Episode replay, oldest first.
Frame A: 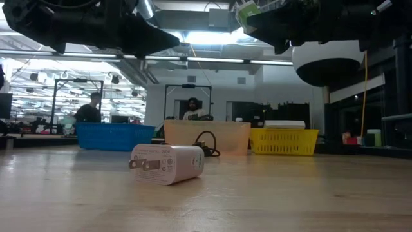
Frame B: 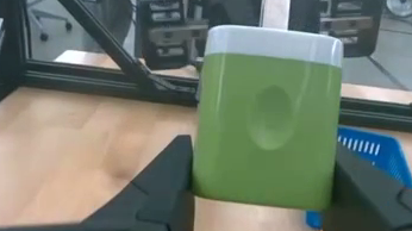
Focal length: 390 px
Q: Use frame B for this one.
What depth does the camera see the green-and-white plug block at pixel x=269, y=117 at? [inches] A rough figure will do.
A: 3
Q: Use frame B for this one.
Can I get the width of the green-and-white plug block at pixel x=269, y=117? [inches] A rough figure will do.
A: 1
